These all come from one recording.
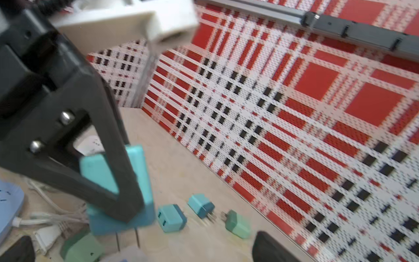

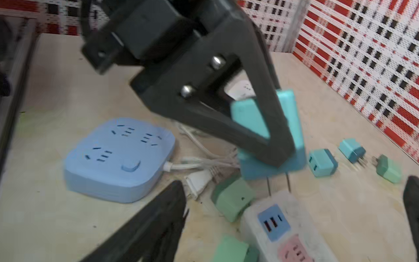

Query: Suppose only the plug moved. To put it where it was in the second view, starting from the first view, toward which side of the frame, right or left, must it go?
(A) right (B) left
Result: (A) right
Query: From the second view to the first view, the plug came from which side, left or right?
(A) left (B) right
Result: (B) right
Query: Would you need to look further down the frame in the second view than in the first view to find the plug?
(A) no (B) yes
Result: (A) no
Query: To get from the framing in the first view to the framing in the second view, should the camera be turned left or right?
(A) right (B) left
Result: (B) left
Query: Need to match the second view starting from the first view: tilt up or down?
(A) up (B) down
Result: (B) down
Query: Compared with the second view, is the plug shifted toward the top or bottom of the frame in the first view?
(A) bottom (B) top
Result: (A) bottom
